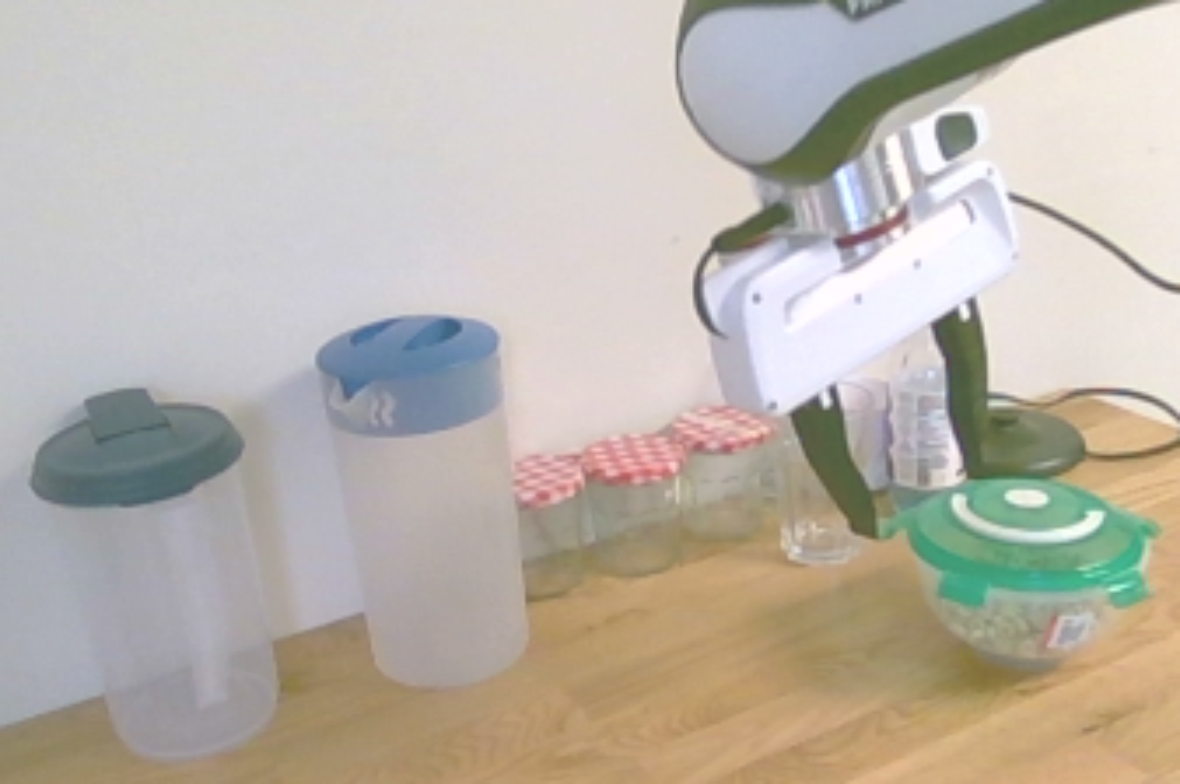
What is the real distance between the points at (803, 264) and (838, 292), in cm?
2.9
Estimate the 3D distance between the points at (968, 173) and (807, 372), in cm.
14.5
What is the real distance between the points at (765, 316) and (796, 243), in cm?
4.2
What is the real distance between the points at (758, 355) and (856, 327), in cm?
6.5
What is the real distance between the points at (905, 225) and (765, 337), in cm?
10.9
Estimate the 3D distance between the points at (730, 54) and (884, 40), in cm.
7.0
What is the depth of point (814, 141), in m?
0.562
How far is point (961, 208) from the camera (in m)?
0.768
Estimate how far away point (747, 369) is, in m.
0.710
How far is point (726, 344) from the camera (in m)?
0.714
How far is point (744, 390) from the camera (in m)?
0.718
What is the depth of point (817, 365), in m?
0.731
